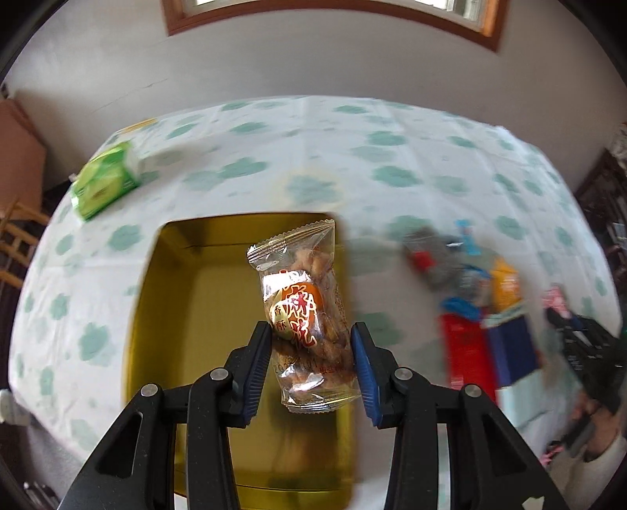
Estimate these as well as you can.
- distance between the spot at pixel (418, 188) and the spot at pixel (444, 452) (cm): 30.9
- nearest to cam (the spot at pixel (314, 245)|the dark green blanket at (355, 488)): No dark green blanket visible
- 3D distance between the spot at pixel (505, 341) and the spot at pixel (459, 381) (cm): 5.6
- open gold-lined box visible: True
